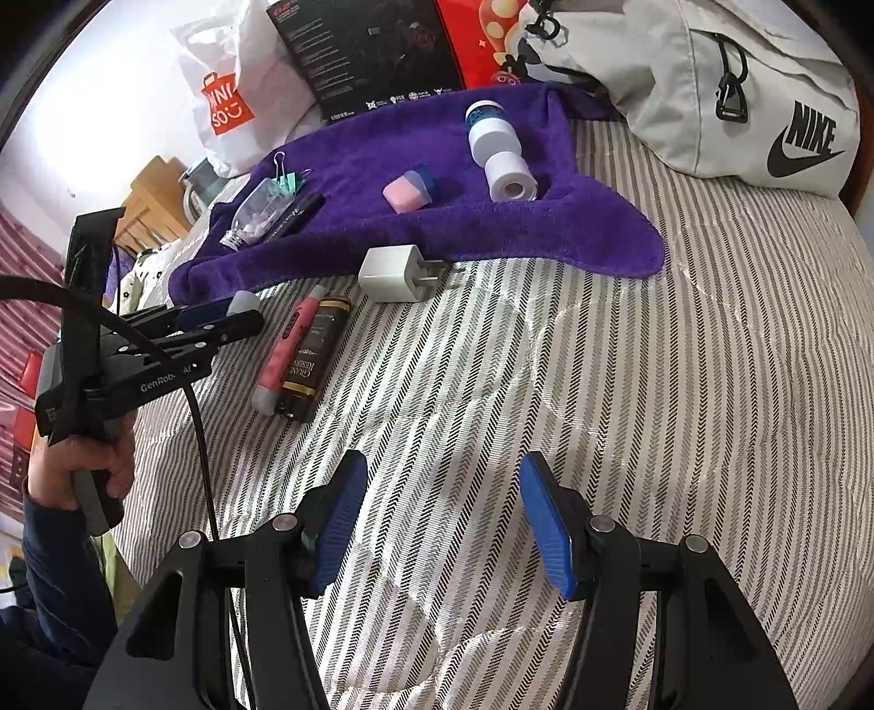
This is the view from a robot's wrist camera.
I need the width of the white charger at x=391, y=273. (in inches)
Around 1.3 in, I'd say.
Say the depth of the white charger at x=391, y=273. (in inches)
Looks like 6.6 in.
